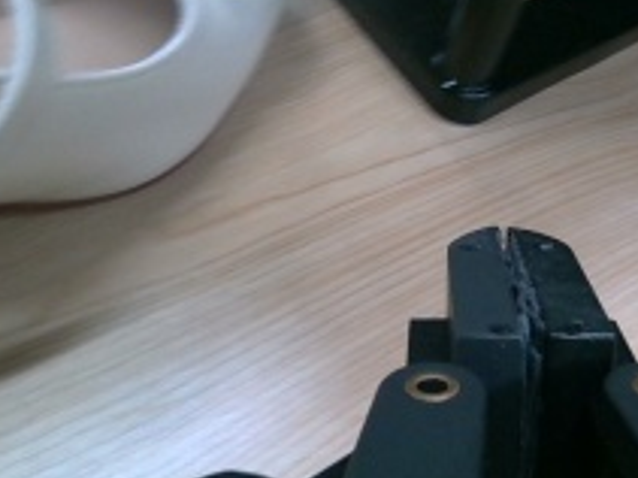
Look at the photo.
<question>Is point (x=182, y=367) more distant from the camera than 7cm?</question>
<answer>yes</answer>
<question>Kindly provide the distance between the thin slingback strap at (x=4, y=110) and point (x=92, y=343).</question>
<answer>around 6cm</answer>
<question>Judging from the image, how far is point (x=279, y=116) from point (x=352, y=310)?</question>
<answer>around 6cm</answer>
<question>Range to the thin slingback strap at (x=4, y=110)?</question>
<answer>around 12cm</answer>
<question>Tell me which of point (x=279, y=116) and point (x=618, y=476) is more distant from the lens.</question>
<answer>point (x=279, y=116)</answer>
